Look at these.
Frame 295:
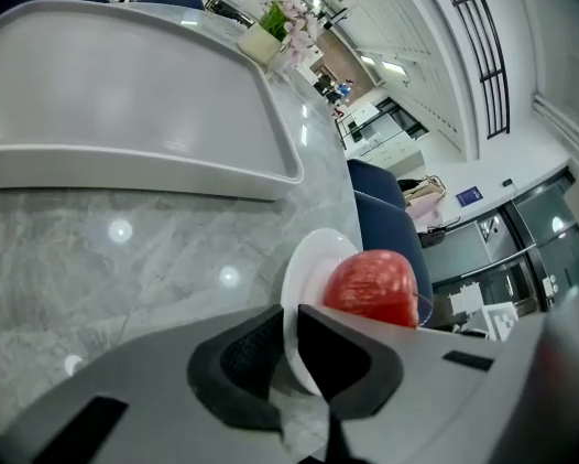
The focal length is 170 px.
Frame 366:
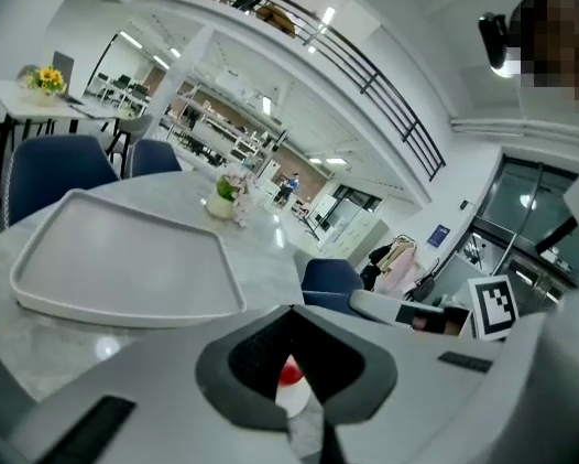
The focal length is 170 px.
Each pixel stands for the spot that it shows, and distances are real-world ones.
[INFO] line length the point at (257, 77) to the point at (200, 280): 454.5 centimetres
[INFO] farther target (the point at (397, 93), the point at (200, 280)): the point at (397, 93)
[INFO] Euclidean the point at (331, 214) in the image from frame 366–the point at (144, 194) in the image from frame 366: 563.0 centimetres
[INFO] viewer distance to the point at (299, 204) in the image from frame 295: 19.8 centimetres
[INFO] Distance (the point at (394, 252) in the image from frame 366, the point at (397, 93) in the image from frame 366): 310.9 centimetres
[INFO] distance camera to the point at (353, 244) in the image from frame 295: 27.6 centimetres
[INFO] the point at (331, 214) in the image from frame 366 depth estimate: 567.3 centimetres
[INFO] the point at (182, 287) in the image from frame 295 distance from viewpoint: 8.3 centimetres
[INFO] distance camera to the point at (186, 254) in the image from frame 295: 9.1 centimetres
